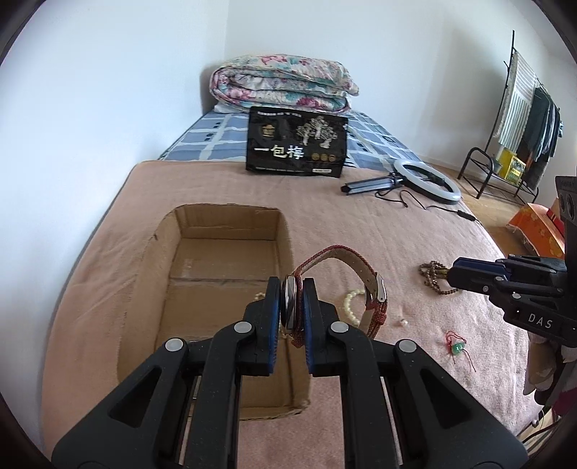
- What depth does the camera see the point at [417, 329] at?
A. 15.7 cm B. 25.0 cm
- B.
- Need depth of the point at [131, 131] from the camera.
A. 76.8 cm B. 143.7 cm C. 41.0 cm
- C.
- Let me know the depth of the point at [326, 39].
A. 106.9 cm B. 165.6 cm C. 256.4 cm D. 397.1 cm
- A.
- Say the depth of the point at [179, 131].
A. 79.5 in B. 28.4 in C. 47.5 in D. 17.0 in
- B.
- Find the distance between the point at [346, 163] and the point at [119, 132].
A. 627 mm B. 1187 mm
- A.
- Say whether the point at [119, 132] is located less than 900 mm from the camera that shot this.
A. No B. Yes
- B.
